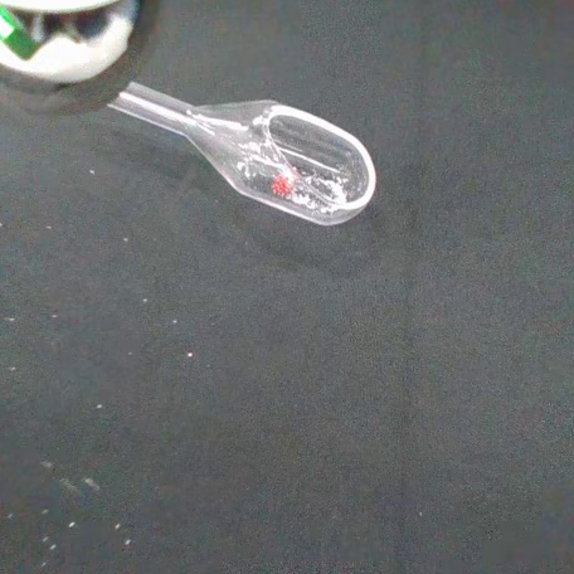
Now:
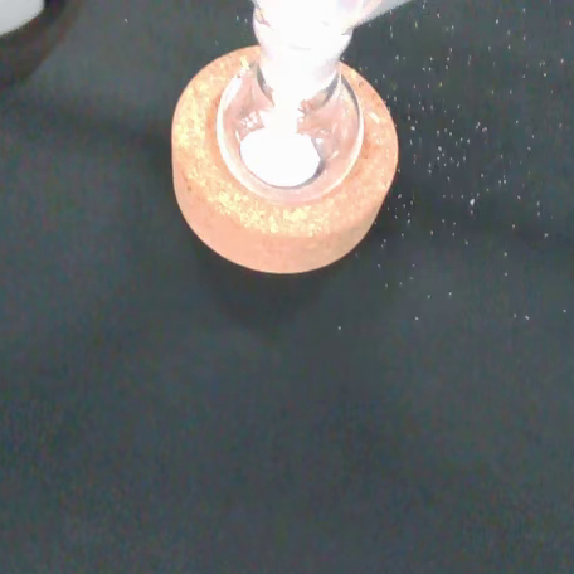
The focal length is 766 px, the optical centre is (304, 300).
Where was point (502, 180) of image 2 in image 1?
out of view
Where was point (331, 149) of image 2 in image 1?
out of view
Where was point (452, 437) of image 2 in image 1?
out of view
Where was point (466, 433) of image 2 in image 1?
out of view
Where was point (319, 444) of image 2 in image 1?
out of view
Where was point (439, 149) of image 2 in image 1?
out of view
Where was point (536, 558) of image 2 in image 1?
out of view
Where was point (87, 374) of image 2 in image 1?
out of view
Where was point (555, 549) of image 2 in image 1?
out of view
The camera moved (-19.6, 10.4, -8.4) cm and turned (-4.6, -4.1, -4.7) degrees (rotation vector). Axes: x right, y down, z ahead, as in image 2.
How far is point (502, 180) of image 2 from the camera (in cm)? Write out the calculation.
Same point in image 1: out of view, so can't triangulate
Estimated depth ≈ 30.8 cm
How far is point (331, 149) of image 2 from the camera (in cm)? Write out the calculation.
Same point in image 1: out of view, so can't triangulate
Estimated depth ≈ 25.8 cm
